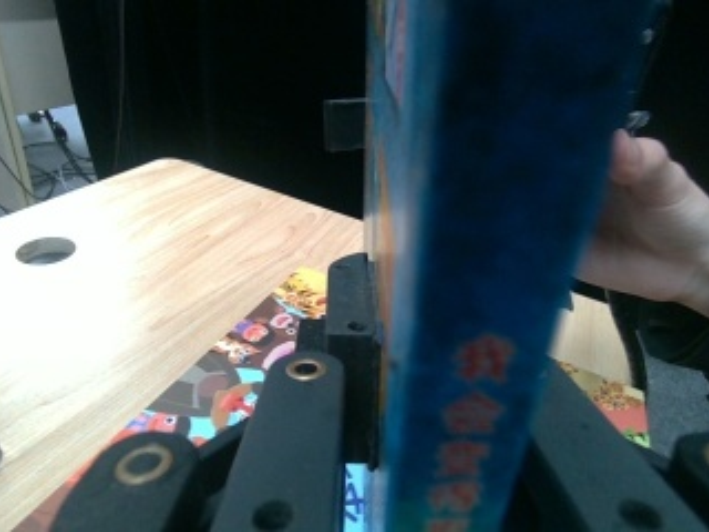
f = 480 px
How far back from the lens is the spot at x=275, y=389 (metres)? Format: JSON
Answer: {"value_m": 0.069}
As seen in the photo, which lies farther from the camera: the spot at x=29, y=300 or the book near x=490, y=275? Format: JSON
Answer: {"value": "spot at x=29, y=300"}
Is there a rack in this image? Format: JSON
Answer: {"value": false}
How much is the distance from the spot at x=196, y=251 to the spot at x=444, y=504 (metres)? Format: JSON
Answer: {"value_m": 0.446}
